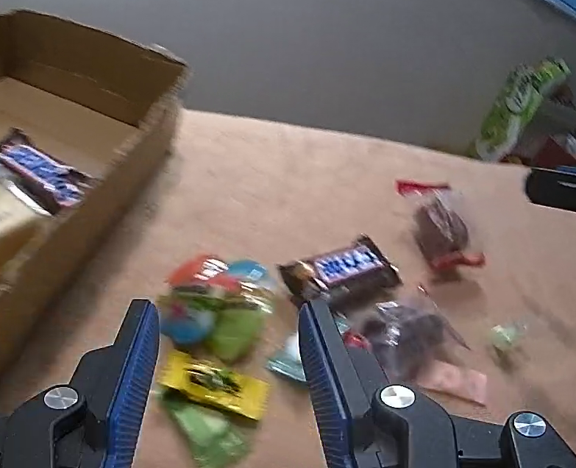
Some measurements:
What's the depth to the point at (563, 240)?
Approximately 41.7 centimeters.

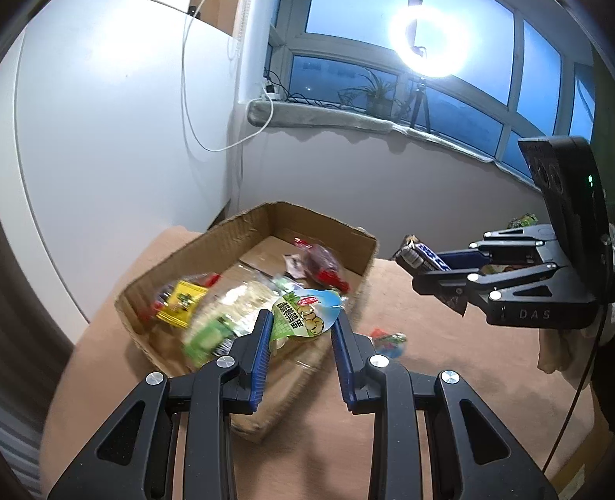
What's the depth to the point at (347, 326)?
Approximately 10.4 centimeters.

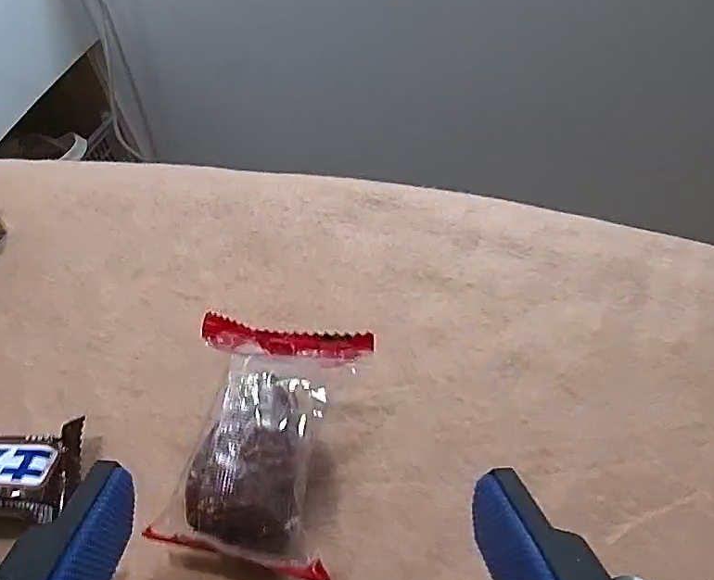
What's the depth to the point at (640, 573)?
Approximately 13.6 centimeters.

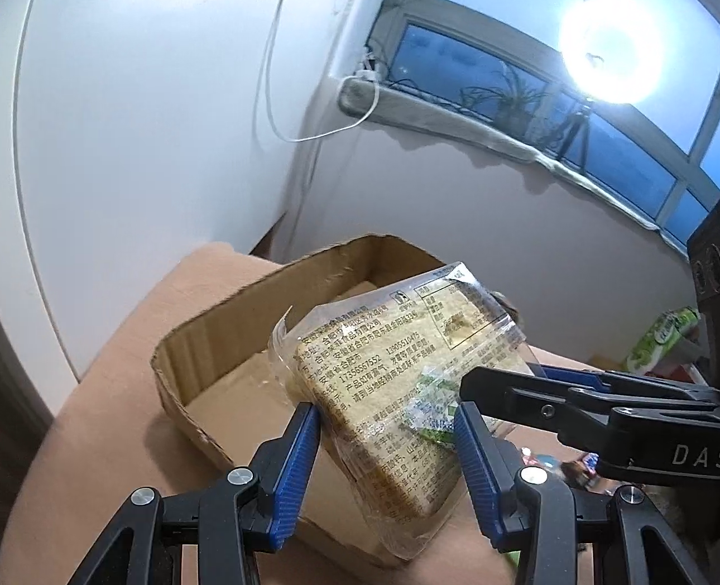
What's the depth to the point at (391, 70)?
Approximately 118.9 centimeters.

